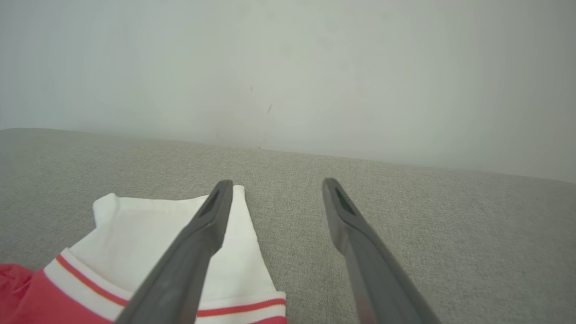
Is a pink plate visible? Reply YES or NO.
NO.
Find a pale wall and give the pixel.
(285, 66)
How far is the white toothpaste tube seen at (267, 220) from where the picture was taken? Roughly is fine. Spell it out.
No white toothpaste tube visible.
